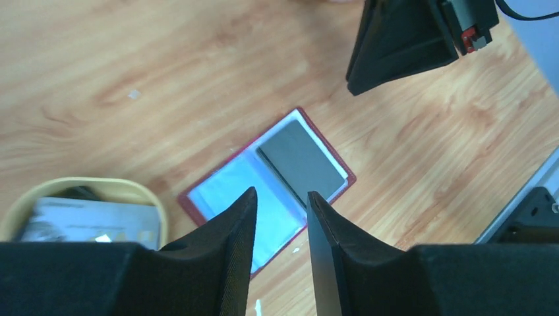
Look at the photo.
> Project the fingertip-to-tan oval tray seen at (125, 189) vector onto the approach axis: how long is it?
approx. 4.8 centimetres
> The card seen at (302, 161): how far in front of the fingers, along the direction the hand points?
approx. 10.7 centimetres
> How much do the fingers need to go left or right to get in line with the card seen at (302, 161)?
right: 1.7 centimetres
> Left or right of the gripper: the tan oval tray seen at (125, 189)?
left
